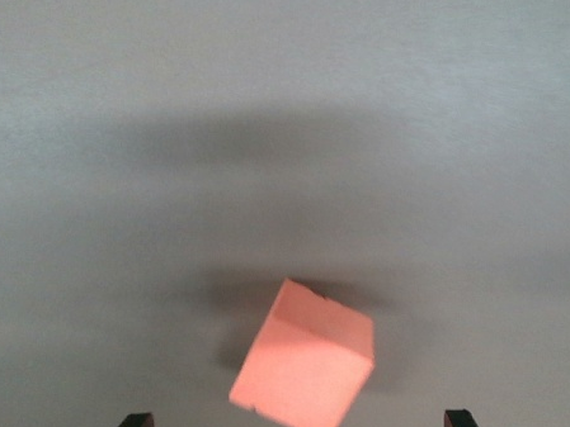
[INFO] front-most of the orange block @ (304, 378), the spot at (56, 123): The orange block @ (304, 378).
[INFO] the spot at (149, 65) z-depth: 31.4 cm.
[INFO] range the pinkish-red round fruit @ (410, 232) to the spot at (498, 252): Pinkish-red round fruit not found.
